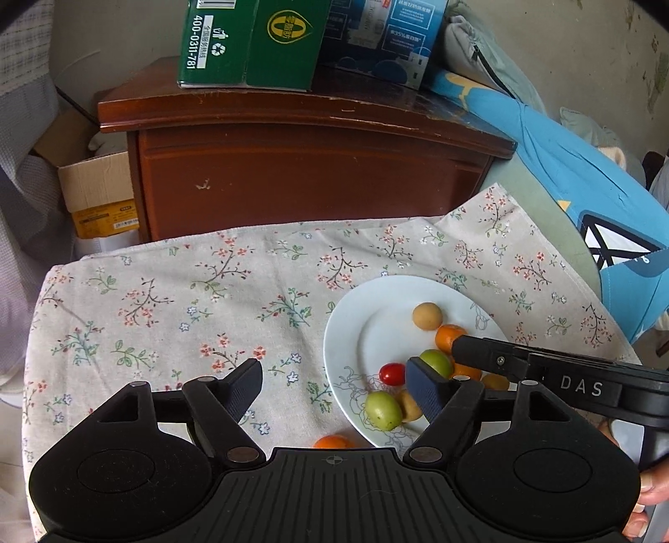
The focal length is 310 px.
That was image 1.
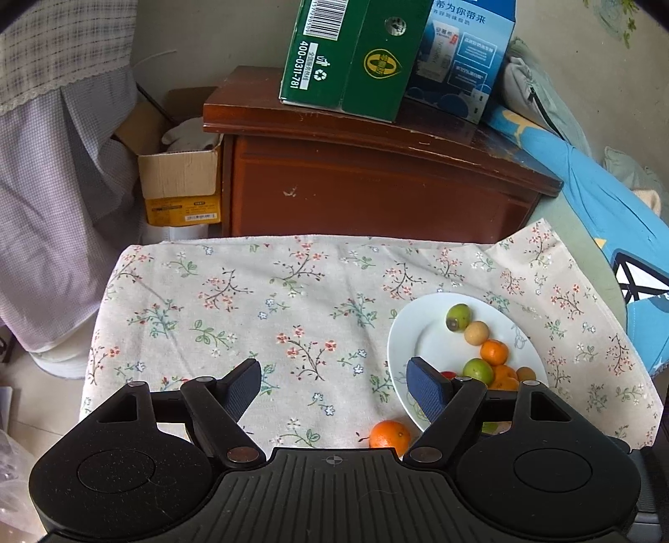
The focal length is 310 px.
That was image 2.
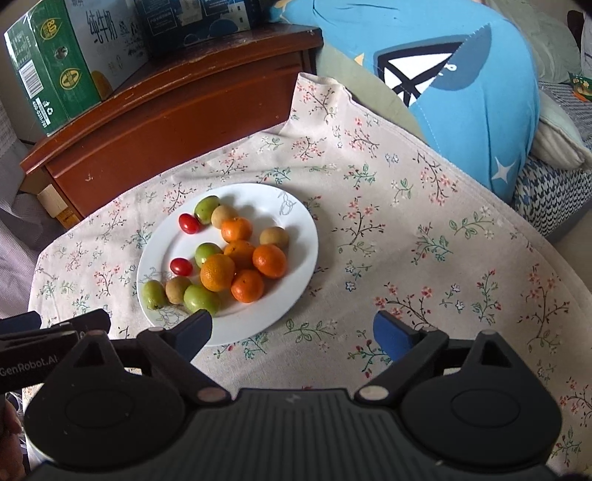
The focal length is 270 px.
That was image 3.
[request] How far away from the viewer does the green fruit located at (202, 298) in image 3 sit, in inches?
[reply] 9.2 inches
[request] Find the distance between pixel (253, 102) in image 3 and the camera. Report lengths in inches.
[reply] 14.5 inches
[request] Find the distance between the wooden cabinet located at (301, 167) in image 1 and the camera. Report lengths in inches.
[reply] 11.9 inches
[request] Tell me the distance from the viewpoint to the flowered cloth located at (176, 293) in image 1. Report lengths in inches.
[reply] 10.6 inches
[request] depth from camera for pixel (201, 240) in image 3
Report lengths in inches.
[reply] 12.1 inches
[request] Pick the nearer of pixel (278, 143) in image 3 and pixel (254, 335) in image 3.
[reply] pixel (254, 335) in image 3
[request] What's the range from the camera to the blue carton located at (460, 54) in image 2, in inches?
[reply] 15.8 inches
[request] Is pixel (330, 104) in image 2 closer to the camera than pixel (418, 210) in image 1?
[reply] yep
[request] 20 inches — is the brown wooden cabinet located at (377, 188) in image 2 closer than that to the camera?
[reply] yep
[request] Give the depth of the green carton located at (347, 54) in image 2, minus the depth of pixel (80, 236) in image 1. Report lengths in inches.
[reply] -5.5 inches
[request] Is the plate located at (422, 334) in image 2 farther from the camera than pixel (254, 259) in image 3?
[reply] yep
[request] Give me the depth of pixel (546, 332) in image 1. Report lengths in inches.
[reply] 13.5 inches
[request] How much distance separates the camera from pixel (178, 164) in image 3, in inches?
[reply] 15.7 inches
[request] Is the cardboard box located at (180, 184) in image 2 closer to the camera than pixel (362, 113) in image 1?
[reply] nope
